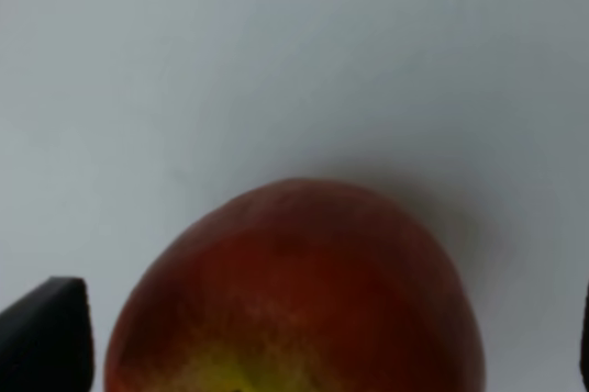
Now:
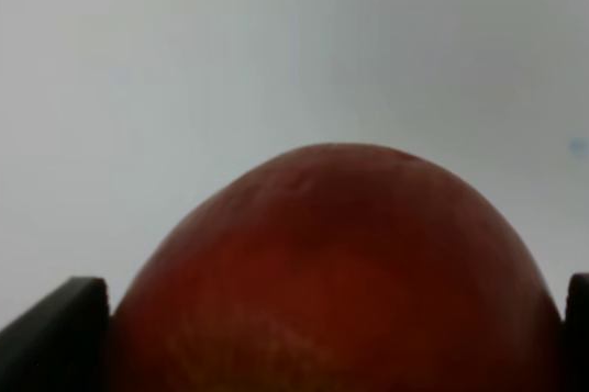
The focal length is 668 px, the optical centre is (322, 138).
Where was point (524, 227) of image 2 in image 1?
out of view
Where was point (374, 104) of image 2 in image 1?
[555, 264]
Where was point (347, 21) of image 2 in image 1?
[535, 154]
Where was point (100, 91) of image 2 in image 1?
[187, 205]
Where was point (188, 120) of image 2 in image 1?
hidden
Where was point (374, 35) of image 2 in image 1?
[569, 176]
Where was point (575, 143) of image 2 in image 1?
out of view
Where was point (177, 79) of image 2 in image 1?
hidden
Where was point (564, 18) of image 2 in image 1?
out of view
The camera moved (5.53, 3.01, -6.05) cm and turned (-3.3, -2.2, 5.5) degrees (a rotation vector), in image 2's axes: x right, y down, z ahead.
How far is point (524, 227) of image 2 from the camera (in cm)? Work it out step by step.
In image 1: out of view, so can't triangulate
Estimated depth ≈ 25.1 cm
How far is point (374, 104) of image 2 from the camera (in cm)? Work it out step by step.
In image 1: (555, 264)
Lens distortion: small
With the camera's turn undone = (555, 264) rotated by (3.3, 2.2, -5.5) degrees = (591, 202)
Shift in x = 591 - 374 = 217 px
Pixels from centre = 591 - 322 = 269 px
Depth = (focal length · move right - pixels from centre · move ahead) / shift = (668 · 5.53 - 269 · (-6.05)) / 217 = (3694.04 - (-1627.45)) / 217 = 5321.49 / 217 = 24.5 cm
